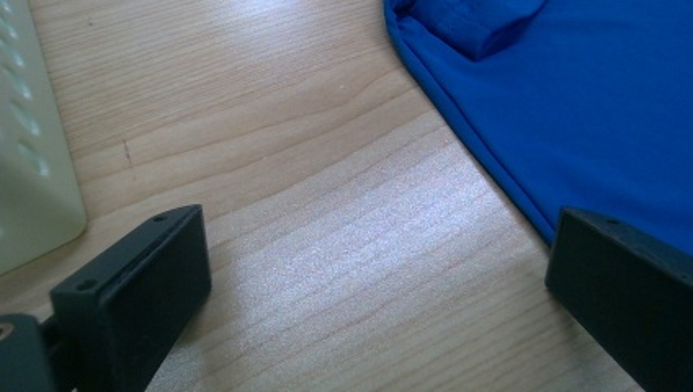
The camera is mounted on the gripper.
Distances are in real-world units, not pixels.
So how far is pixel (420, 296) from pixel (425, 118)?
Approx. 6.1 centimetres
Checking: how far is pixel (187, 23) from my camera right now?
Approx. 14.8 centimetres
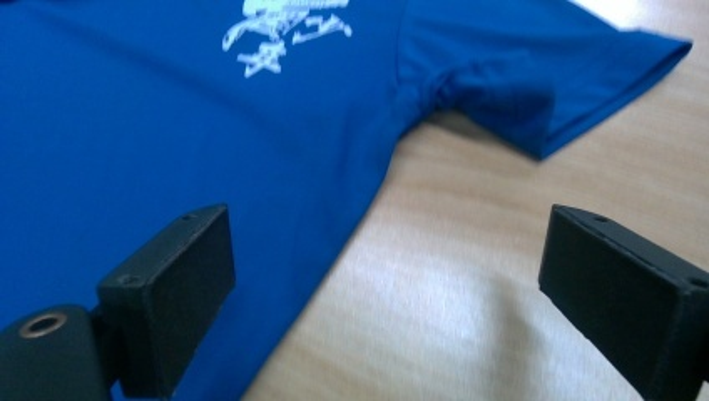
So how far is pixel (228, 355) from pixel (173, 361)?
Approx. 4.8 centimetres
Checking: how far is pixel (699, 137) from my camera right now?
Approx. 13.9 centimetres
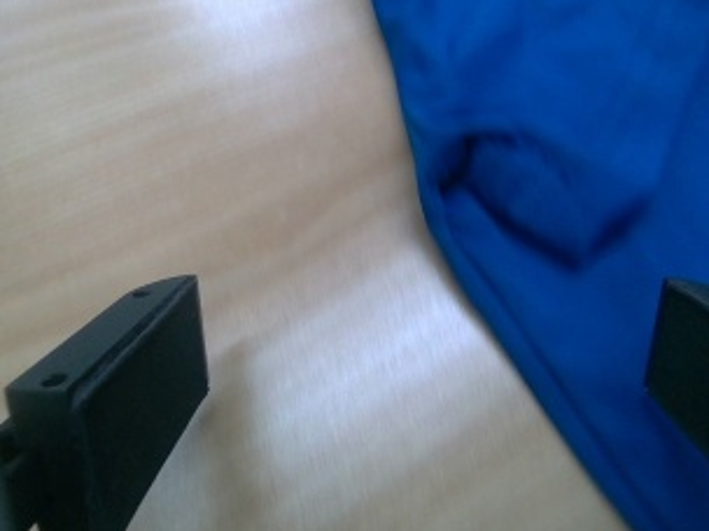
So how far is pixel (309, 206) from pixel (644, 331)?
Approx. 8.8 centimetres
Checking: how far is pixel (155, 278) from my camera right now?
Approx. 12.9 centimetres
